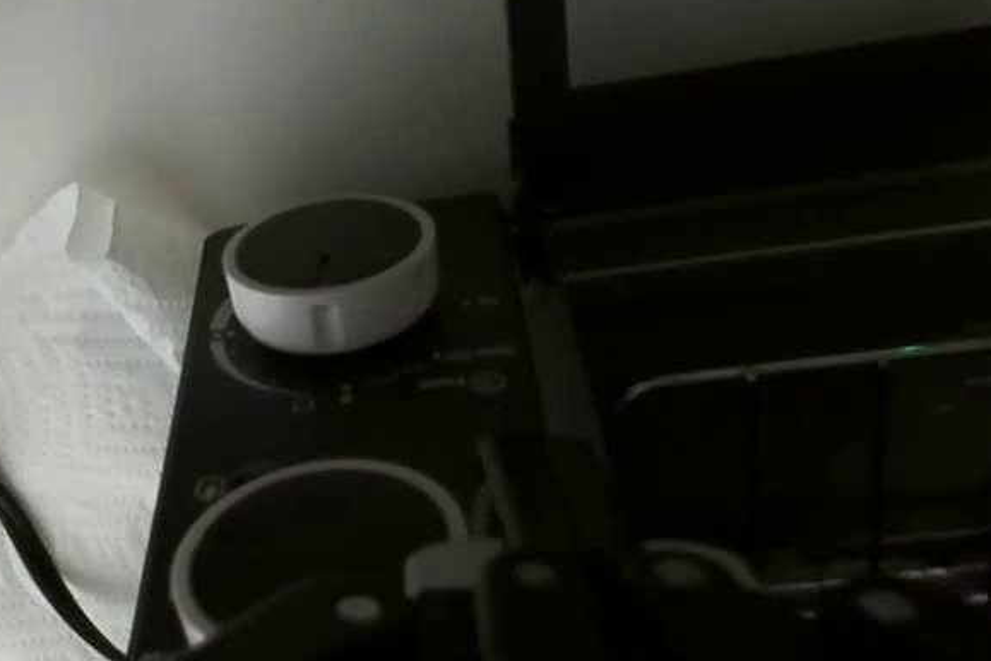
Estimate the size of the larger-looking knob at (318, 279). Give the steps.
True span ≈ 4.0 cm
Edge pixels: (230, 295), (437, 258)
Span in pixels = √((437 − 230)² + (295 − 258)²) = 210 px
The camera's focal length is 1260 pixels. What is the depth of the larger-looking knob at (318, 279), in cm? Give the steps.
Distance from the camera = focal length × true span / span in pixels = 1260 × 4.0 / 210 = 24.0 cm
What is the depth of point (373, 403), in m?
0.231
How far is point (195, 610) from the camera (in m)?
0.171
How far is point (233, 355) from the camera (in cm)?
25.0
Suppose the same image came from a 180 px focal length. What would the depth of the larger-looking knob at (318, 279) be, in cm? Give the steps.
Distance from the camera = focal length × true span / span in pixels = 180 × 4.0 / 210 = 3.4 cm
